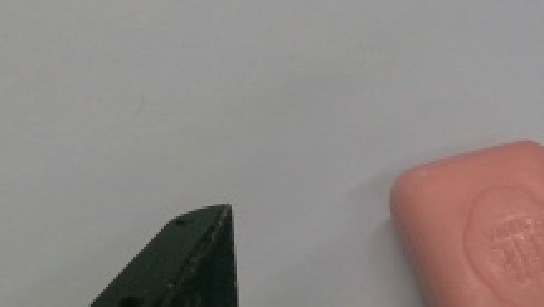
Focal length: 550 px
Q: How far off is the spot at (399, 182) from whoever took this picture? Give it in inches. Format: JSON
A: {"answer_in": 6.5}
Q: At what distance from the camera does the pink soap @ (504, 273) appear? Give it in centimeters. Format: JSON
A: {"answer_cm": 14.0}
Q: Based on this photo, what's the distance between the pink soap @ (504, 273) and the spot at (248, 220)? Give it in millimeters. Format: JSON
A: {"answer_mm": 89}
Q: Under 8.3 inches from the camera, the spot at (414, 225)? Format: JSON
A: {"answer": true}
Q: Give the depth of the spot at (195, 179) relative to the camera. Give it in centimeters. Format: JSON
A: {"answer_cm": 20.4}
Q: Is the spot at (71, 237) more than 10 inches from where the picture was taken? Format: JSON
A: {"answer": false}
